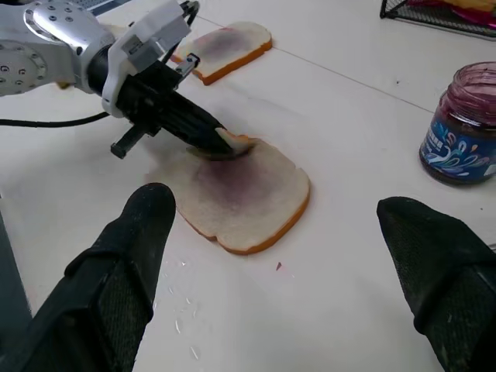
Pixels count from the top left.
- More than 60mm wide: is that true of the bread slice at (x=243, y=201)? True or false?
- true
